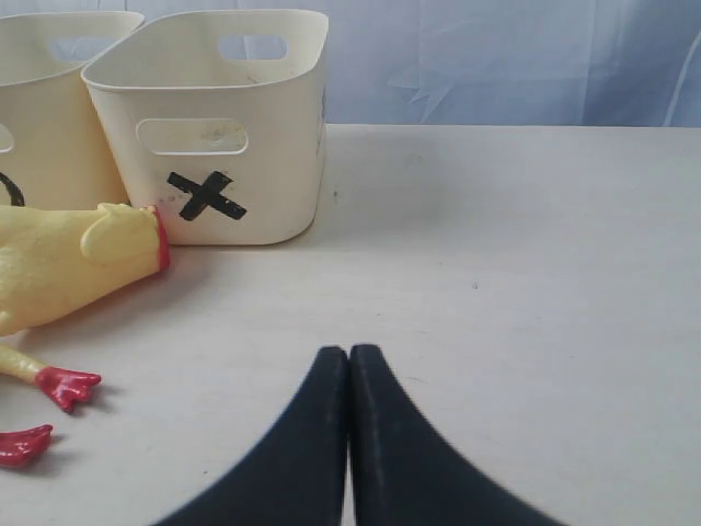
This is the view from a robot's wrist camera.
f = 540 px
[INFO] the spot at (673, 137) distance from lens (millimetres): 621
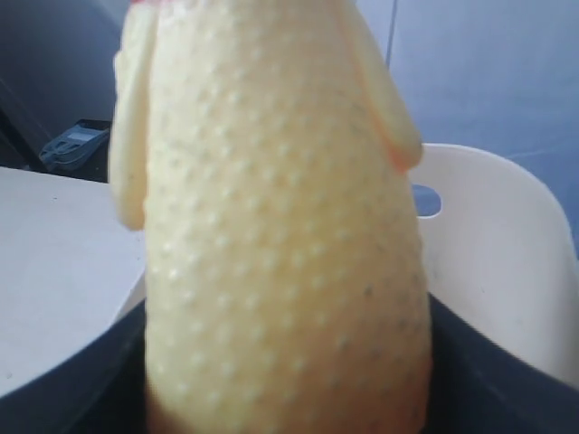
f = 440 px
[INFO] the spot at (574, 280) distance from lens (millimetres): 159
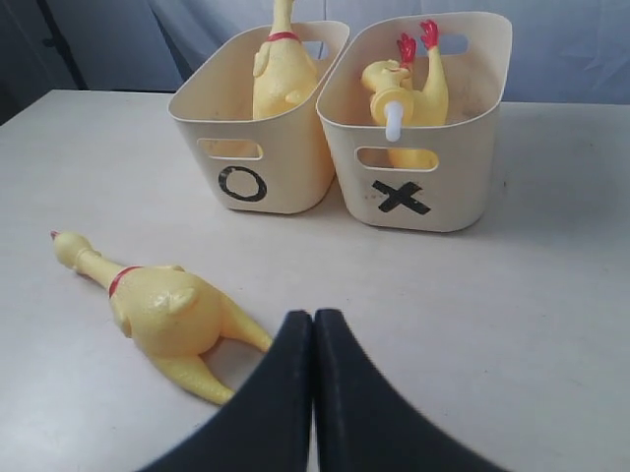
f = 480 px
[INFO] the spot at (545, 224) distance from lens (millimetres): 505
